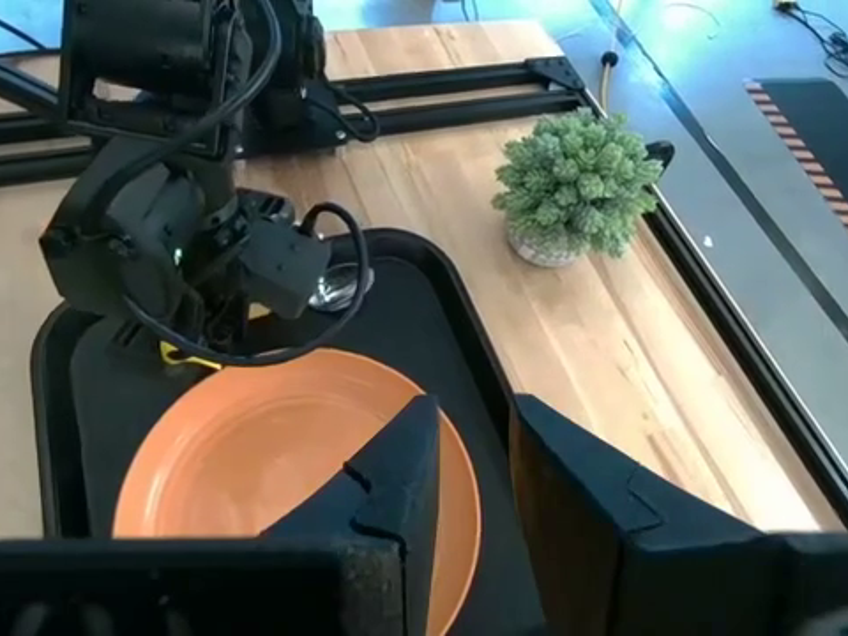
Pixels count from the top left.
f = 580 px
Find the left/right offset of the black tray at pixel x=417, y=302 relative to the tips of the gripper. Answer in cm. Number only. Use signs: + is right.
-2
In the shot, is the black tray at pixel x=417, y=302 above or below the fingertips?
Above.
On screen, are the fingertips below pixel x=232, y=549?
Nope.
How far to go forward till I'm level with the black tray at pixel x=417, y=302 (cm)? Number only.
42
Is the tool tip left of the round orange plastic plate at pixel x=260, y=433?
Nope.
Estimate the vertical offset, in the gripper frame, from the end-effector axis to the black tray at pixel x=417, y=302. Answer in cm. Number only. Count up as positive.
-12
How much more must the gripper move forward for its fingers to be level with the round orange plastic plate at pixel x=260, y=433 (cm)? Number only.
29
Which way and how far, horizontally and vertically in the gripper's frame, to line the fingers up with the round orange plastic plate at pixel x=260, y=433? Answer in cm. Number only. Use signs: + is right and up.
-14, -18
